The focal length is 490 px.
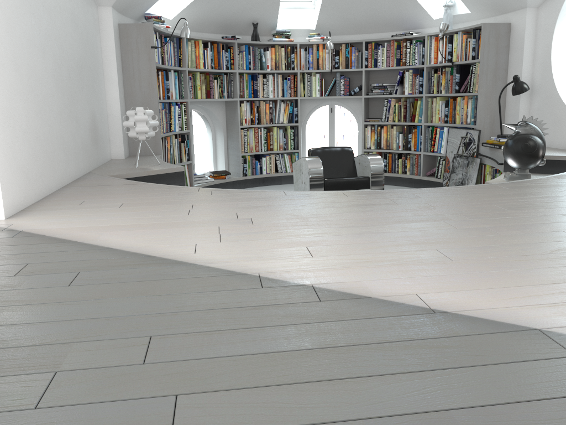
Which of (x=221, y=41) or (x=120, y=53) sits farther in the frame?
(x=221, y=41)

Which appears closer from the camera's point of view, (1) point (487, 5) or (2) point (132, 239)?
(2) point (132, 239)

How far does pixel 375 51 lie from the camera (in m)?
6.88

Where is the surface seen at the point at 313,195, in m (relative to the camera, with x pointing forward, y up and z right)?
(2.91, 0.01, 0.18)

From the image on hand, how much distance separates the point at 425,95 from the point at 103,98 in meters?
4.06

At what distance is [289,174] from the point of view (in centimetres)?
735

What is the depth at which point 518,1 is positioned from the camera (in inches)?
208

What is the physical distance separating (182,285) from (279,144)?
583 centimetres

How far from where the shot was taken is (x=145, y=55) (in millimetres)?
5116

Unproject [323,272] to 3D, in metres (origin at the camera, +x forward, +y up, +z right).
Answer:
(1.62, -0.25, 0.13)

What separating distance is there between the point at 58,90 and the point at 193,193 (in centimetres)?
130

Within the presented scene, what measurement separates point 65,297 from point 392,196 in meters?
1.91

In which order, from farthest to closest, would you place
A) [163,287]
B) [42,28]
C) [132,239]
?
1. [42,28]
2. [132,239]
3. [163,287]

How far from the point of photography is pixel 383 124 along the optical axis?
22.9 ft

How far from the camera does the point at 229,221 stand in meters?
2.34

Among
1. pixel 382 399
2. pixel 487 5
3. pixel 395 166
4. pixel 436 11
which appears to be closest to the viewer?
pixel 382 399

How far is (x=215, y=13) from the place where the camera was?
6414 mm

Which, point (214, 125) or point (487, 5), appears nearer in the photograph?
point (487, 5)

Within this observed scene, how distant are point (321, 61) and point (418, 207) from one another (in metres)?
4.99

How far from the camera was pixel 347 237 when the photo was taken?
202cm

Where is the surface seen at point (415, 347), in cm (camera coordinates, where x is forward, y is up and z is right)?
(113, -34, 31)

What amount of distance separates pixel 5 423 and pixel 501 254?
1.58 m

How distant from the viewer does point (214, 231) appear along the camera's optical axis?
2.16 meters
